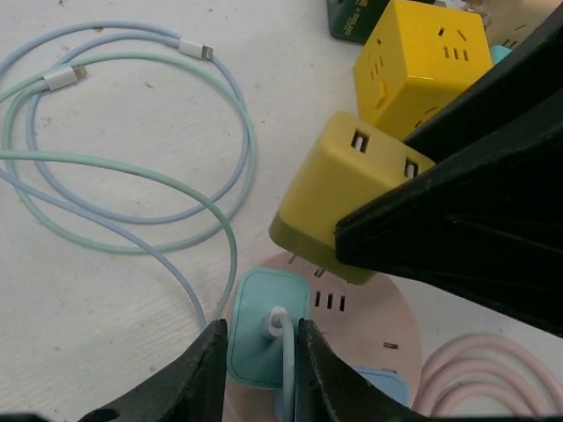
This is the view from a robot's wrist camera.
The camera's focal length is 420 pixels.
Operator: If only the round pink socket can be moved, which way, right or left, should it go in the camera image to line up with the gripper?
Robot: Left.
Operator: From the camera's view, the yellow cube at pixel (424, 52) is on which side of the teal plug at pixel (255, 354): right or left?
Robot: Right.
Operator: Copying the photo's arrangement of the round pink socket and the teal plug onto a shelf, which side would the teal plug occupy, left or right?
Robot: Left.
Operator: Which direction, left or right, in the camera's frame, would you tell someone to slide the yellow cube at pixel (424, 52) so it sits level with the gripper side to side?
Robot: Left.
